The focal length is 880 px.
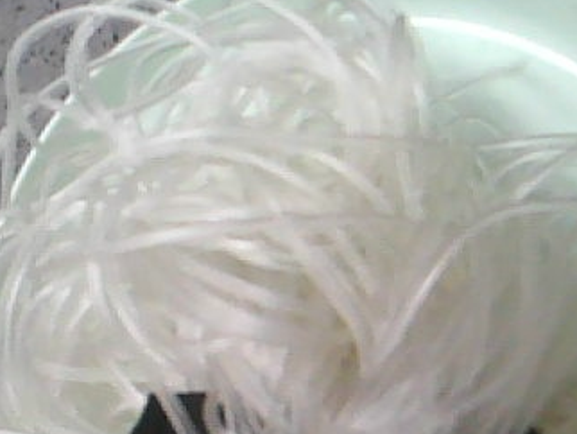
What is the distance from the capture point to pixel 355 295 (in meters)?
0.12

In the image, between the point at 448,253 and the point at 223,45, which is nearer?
the point at 448,253

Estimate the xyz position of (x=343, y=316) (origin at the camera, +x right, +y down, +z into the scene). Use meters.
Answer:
(0.007, 0.014, 0.120)

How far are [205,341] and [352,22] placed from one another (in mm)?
61

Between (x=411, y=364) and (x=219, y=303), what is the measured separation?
0.03 metres

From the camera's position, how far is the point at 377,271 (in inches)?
4.85

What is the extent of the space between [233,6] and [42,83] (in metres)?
0.06

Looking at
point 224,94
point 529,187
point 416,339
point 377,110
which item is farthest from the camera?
point 529,187

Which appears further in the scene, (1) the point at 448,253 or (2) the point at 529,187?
(2) the point at 529,187

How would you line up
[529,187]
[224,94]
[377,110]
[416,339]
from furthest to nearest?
[529,187] → [224,94] → [377,110] → [416,339]

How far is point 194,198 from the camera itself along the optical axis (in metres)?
0.14

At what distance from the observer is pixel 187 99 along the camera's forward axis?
0.18 m

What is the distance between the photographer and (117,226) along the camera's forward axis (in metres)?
0.15

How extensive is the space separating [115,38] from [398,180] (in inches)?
4.55

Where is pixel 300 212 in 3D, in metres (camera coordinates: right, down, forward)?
(0.002, -0.001, 0.135)

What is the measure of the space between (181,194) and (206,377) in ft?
0.12

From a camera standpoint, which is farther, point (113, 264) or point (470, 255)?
point (113, 264)

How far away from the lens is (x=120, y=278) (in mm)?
144

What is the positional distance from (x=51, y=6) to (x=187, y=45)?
0.180 feet

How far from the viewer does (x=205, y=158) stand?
0.15m

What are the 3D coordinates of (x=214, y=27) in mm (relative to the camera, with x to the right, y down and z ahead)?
(-16, -40, 185)

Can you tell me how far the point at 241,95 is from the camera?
0.16 metres

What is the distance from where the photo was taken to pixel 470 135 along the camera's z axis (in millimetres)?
207
